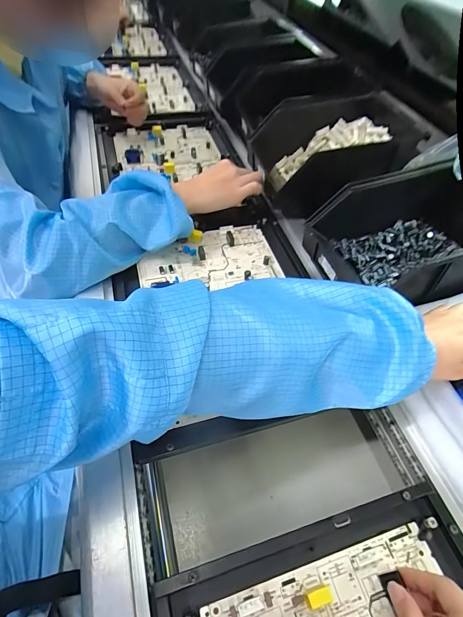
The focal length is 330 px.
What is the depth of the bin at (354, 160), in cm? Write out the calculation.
Opposite edges: (274, 206), (425, 126)
True size: about 28.3 cm
Size in the image = sqrt((425 - 274)^2 + (206 - 126)^2) = 171 px
Depth = focal length * true size / size in the image = 330 * 28.3 / 171 = 54.6 cm
